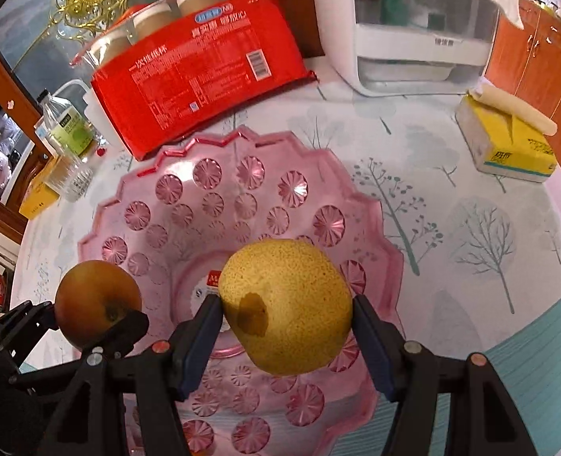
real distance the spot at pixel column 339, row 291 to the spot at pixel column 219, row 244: 0.151 m.
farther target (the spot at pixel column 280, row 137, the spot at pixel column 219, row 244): The spot at pixel column 219, row 244.
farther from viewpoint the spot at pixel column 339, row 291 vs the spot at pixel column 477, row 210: The spot at pixel column 477, row 210.
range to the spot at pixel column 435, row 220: 0.197 m.
